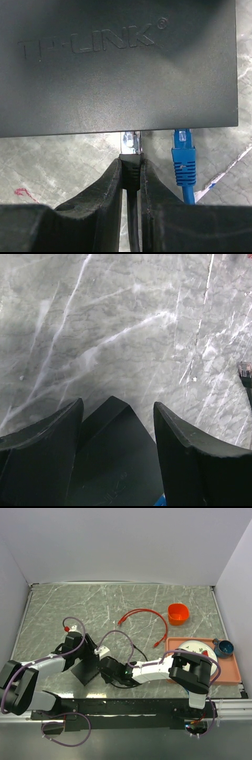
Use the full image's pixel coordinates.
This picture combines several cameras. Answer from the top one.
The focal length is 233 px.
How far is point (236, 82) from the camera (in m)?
0.11
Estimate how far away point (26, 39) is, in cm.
12.7
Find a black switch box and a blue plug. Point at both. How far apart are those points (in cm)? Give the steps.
Black switch box: pixel (94, 66), depth ≈ 12.3 cm
Blue plug: pixel (183, 155), depth ≈ 13.0 cm
Difference across the image ≈ 6.8 cm
Depth difference = 13.0 - 12.3 = 0.7 cm
Total distance = √(difference across the image² + depth difference²) = √(6.8² + 0.7²) = 6.8 cm
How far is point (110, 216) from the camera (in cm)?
8.5
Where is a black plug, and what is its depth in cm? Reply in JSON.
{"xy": [131, 143], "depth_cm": 13.5}
